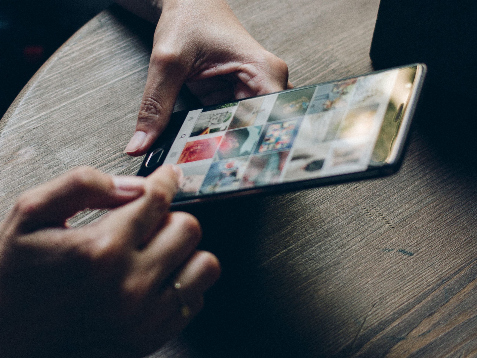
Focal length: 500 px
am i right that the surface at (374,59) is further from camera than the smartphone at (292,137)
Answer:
Yes.
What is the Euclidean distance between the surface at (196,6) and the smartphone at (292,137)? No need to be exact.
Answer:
About 13 centimeters.
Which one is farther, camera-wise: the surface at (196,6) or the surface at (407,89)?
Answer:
The surface at (196,6).
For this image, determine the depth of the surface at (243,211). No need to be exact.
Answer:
About 26 centimeters.
